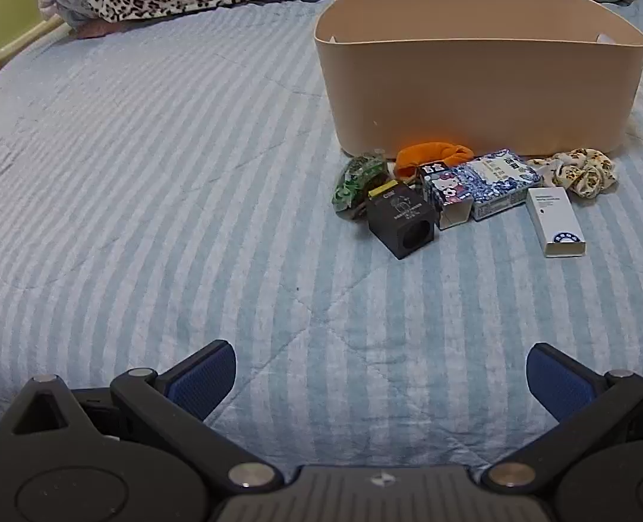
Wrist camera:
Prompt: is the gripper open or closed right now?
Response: it's wide open

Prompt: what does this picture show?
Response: a gripper over a blue and white striped bedspread, with a few small boxes and scrunchies sitting in front of a large beige bin.

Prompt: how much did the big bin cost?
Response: can't tell from a photo

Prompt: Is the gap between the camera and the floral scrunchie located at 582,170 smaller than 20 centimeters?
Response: No.

